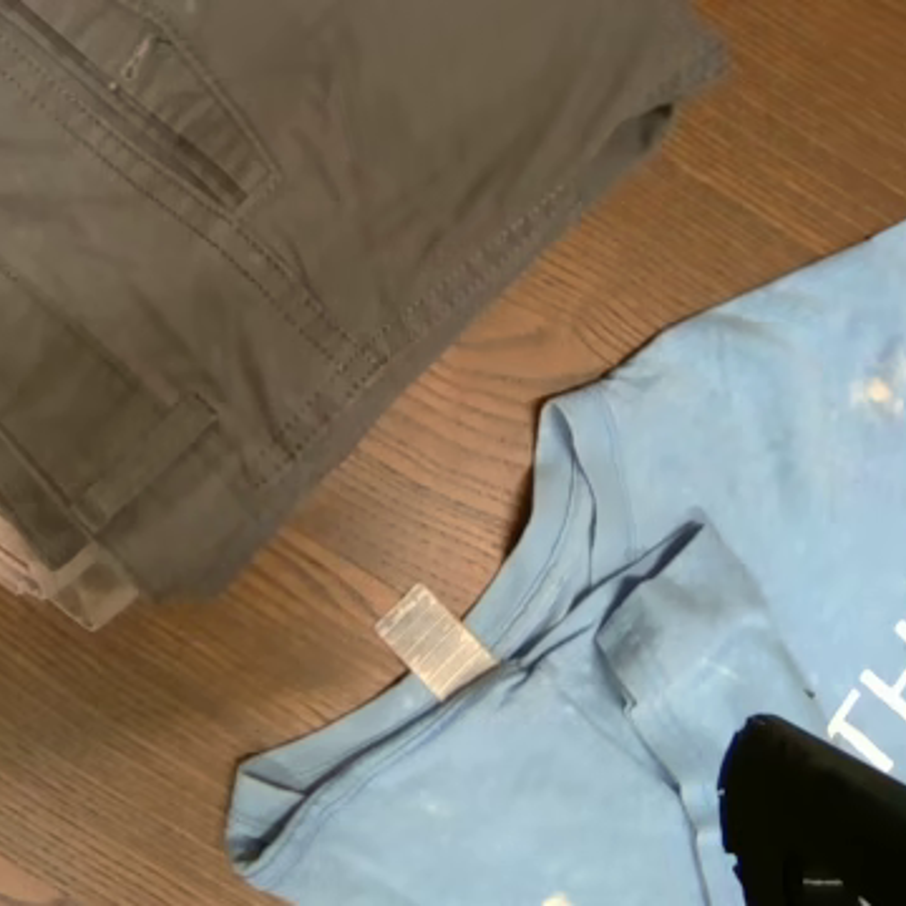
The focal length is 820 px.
- In a selfie-style mirrored version of this photo, is the blue cloth located at [834, 539] on the left side?
- yes
- In a list sorted by increasing x-coordinate, would an object exactly at the image centre come after or before the fabric located at [157, 215]?
- after
